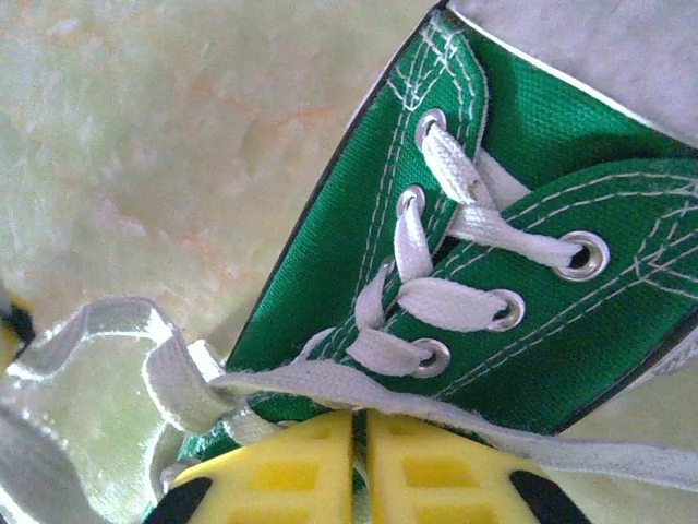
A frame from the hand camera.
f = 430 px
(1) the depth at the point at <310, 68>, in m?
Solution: ~0.147m
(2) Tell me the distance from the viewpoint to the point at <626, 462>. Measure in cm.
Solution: ~9.4cm
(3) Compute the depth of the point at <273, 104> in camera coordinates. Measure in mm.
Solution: ~154mm
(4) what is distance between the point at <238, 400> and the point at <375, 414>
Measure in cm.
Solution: ~3.0cm
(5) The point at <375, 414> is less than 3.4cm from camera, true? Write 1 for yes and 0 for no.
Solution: 0
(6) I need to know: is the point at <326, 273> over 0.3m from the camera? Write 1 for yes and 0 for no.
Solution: 0
